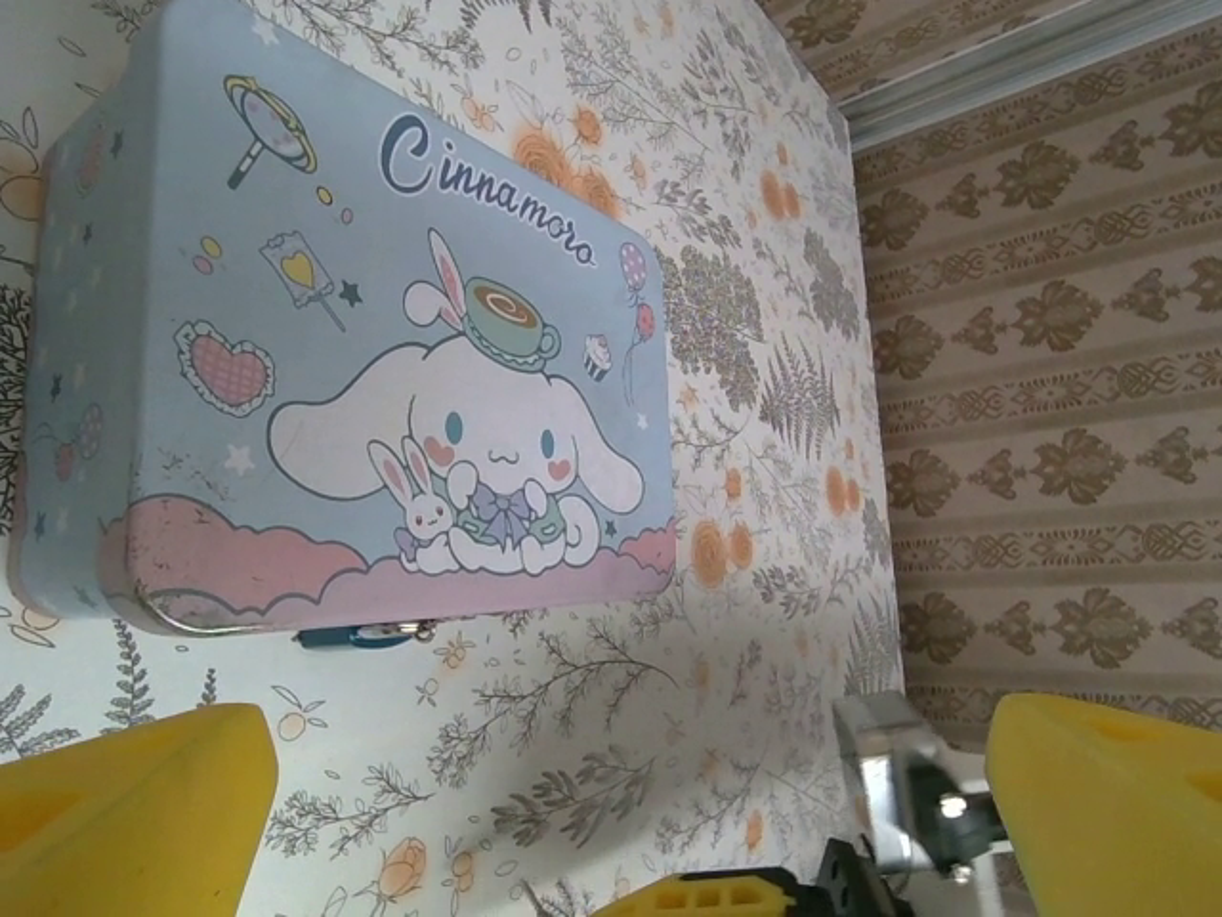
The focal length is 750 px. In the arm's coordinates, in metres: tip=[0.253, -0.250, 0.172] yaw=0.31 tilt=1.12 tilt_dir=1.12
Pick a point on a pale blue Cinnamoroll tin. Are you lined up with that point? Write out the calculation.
Pale blue Cinnamoroll tin: at (382, 346)
Where the gripper would land if lowered straight down: (113, 697)
Offset right in the image ≈ 0.016 m
Offset up in the image ≈ 0.079 m
Image right, in the arm's axes = (cos(yaw), sin(yaw)) = (cos(0.31), sin(0.31)) = (0.952, 0.305)
Image up, in the arm's axes = (-sin(yaw), cos(yaw)) = (-0.305, 0.952)
Move = offset right * image right + offset up * image up = 0.016 * (0.952, 0.305) + 0.079 * (-0.305, 0.952) = (-0.009, 0.080) m
Target = tip + move = (0.253, -0.250) + (-0.009, 0.080) = (0.244, -0.170) m
Length of the move = sqrt((-0.009)^2 + 0.080^2) = 0.081 m
Lined up (within 0.02 m)? 0.081 >= 0.02, so no
